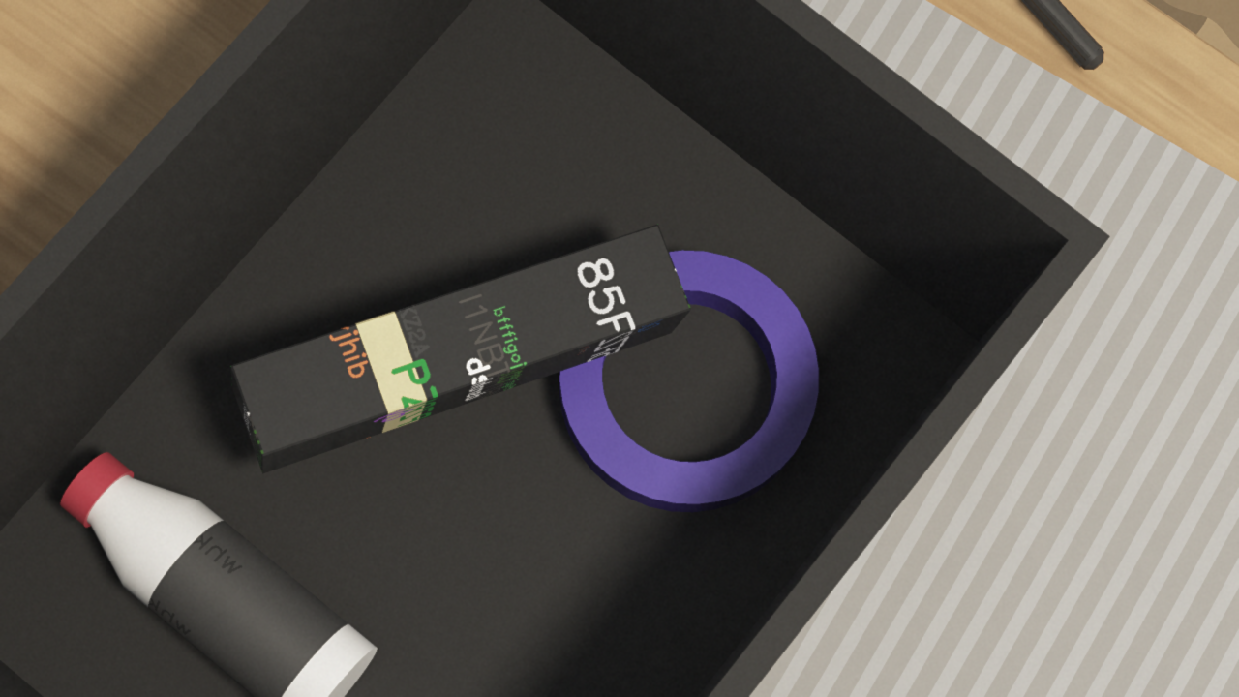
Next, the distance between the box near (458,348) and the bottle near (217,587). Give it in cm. 14 centimeters
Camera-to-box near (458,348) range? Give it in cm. 87 centimeters
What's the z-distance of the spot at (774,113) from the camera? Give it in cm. 90 centimeters
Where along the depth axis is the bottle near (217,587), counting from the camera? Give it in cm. 87 centimeters
